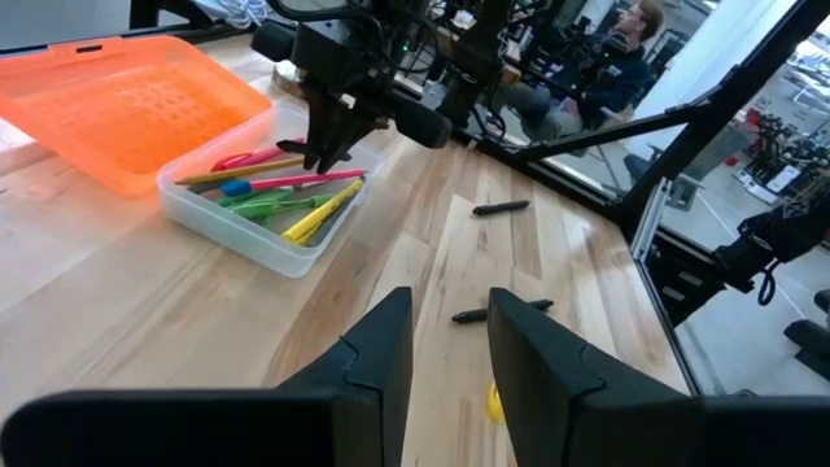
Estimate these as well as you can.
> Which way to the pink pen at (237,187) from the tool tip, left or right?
Left
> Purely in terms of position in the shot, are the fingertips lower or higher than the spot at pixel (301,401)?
Higher
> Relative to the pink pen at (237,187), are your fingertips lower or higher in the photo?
Lower
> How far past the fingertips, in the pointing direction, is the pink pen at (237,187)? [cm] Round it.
About 24cm
